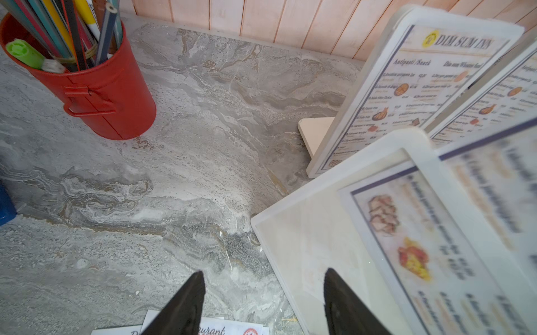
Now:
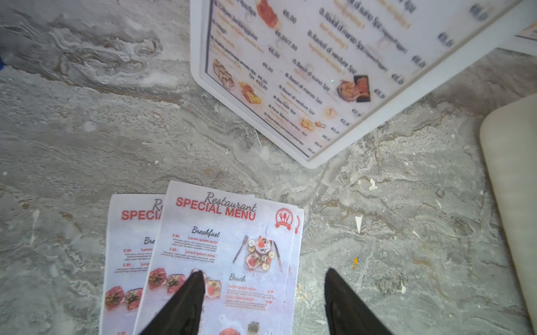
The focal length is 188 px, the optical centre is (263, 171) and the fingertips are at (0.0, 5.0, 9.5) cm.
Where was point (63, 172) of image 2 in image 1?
[50, 312]
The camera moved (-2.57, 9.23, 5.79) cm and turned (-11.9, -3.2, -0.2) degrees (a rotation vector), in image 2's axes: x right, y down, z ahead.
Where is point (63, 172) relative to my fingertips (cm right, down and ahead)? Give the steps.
In image 1: (50, 312)
Lens distortion: small, but non-square pixels can throw off triangulation
Depth by eye ≈ 17.6 cm
Right of the camera = (x - centre x) * depth / focal length = (63 - 263) * 17.6 / 188 = -18.7 cm
Down from the camera = (y - centre y) * depth / focal length = (172 - 171) * 17.6 / 188 = 0.1 cm
From the fingertips = (right, down, depth) - fingertips = (-18.7, 0.1, 17.6) - (0.0, 5.0, 9.5) = (-18.7, -4.9, 8.1) cm
Between the fingers? no
